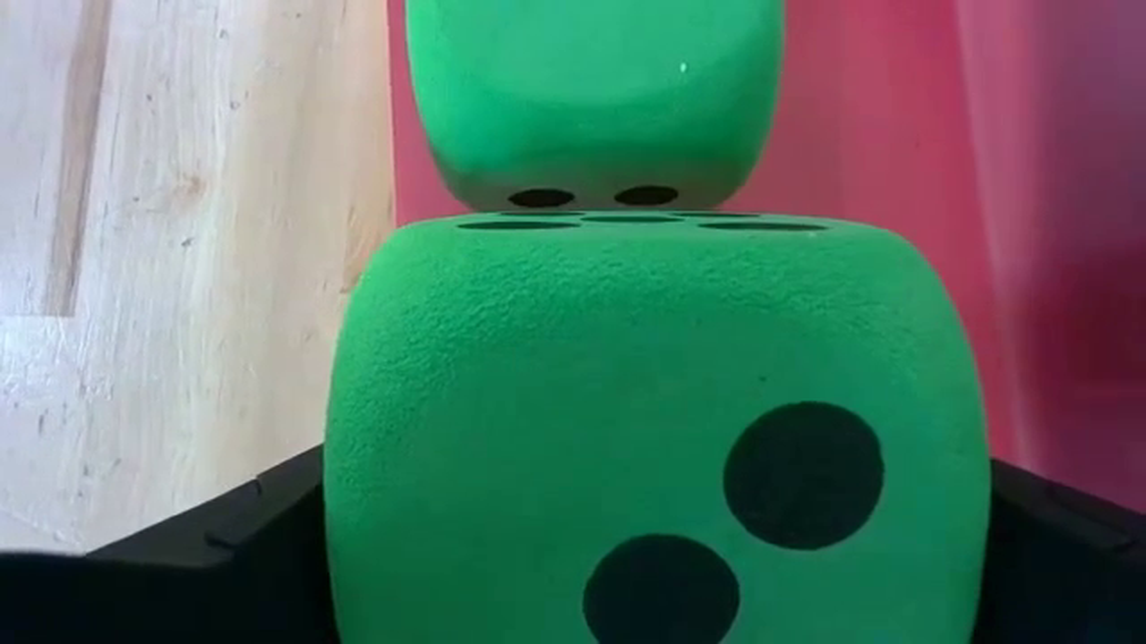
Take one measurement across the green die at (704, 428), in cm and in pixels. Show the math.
Actual size ≈ 7.4 cm
Edge pixels: (330, 428), (983, 428)
Size in the image = 983 − 330 = 653 px
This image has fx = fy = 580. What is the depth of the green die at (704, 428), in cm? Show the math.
Depth = focal length × actual size / size in the image = 580 × 7.4 / 653 = 6.6 cm
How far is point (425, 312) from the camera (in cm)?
6.2
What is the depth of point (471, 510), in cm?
6.3
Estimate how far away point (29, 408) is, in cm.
18.4
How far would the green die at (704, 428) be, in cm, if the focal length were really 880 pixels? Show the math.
Depth = focal length × actual size / size in the image = 880 × 7.4 / 653 = 10.0 cm
